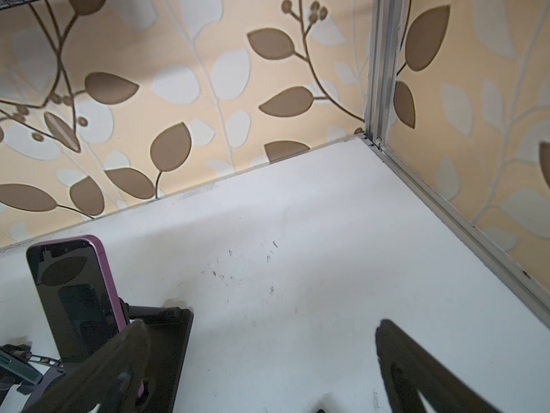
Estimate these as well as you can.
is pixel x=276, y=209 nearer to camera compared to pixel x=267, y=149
Yes.

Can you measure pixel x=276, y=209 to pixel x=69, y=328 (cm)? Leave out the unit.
29.0

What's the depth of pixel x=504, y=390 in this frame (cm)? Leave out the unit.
20.6

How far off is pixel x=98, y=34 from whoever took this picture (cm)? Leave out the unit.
33.1

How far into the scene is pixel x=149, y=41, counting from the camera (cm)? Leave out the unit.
35.0

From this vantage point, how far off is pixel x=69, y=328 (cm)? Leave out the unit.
19.2

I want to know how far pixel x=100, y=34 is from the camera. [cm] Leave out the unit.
33.2

